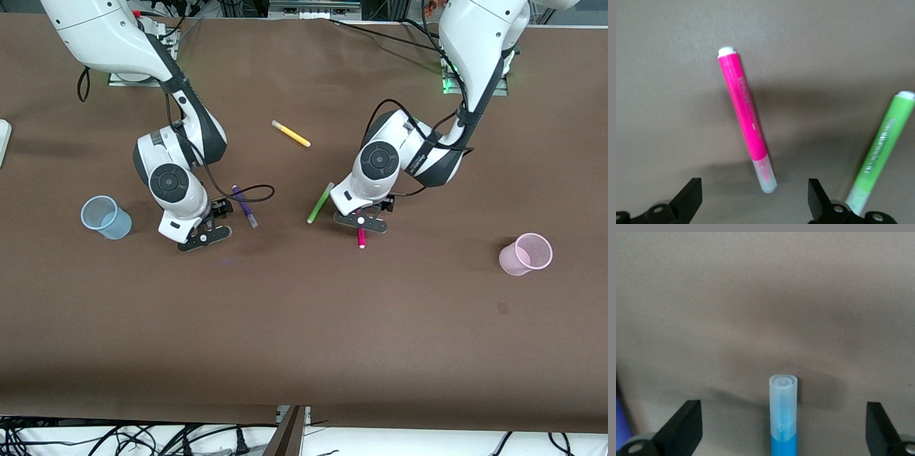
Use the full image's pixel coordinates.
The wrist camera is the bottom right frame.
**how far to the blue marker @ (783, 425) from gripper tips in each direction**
0.2 centimeters to the left, 0.8 centimeters down, 0.5 centimeters back

